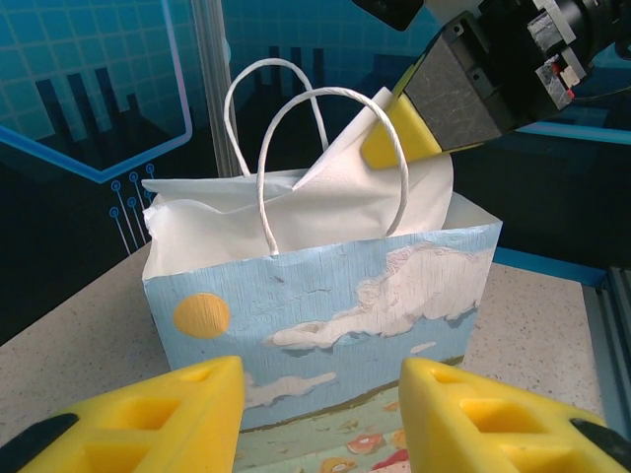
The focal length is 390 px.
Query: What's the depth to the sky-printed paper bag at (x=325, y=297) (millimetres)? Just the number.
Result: 226
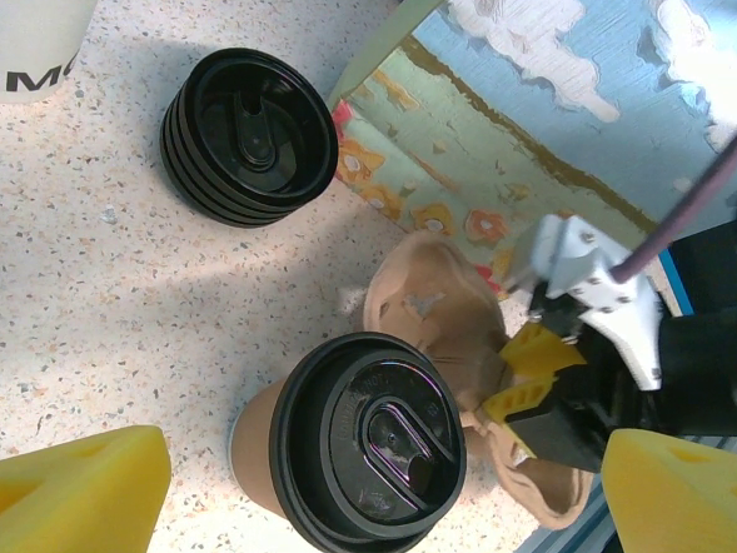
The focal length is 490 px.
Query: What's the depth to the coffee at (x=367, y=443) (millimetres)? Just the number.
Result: 183
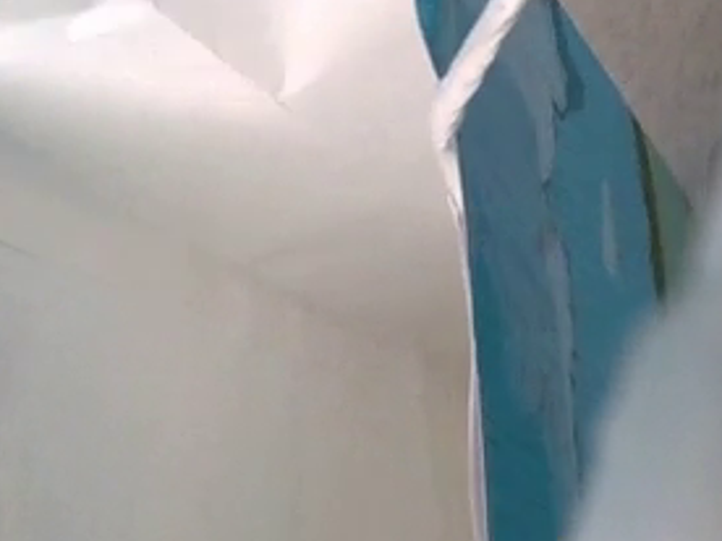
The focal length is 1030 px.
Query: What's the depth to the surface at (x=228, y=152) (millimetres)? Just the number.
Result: 207
